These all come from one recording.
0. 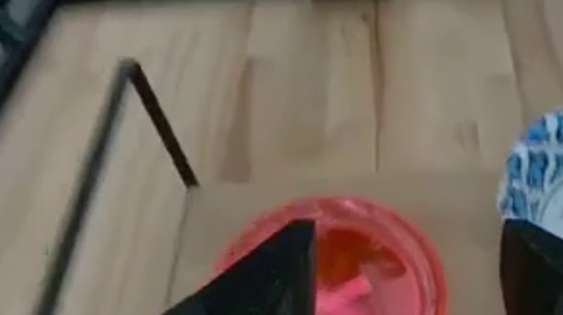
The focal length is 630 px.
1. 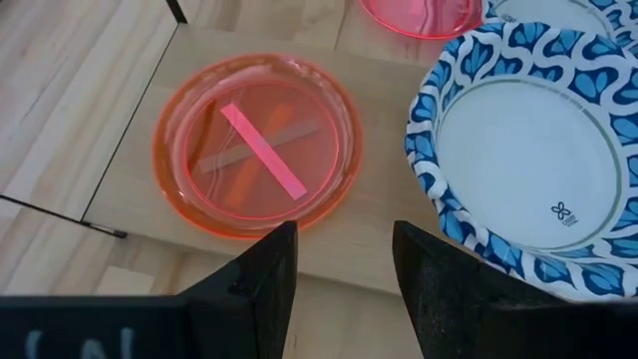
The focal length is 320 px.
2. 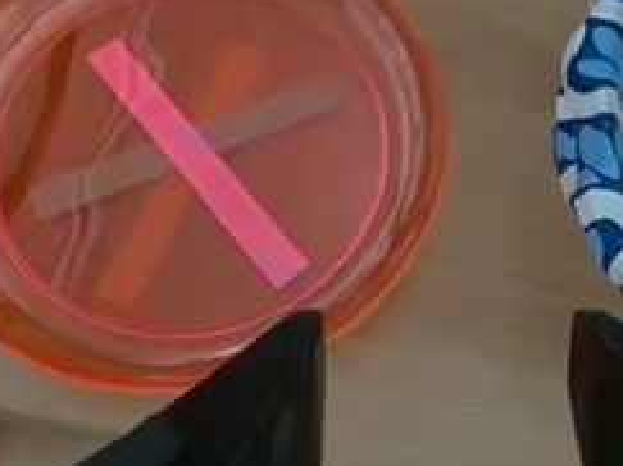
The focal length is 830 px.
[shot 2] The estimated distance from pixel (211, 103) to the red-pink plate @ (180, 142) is 16 mm.
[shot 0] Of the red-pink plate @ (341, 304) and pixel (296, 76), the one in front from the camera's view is the red-pink plate @ (341, 304).
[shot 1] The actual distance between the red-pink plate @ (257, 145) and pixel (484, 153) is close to 169 mm.
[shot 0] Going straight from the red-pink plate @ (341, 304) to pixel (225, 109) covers 281 mm.
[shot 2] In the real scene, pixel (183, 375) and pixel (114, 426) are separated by 30 mm, point to point.
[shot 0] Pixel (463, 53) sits 633 mm from the camera.
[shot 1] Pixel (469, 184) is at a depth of 217 mm.
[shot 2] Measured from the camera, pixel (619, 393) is 86 mm away.
